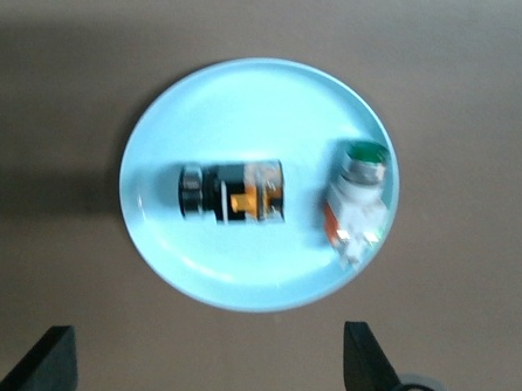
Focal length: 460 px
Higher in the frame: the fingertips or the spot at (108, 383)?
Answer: the fingertips
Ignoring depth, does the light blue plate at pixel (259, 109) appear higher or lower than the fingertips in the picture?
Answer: higher
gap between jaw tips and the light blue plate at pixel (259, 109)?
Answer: approx. 16.5cm
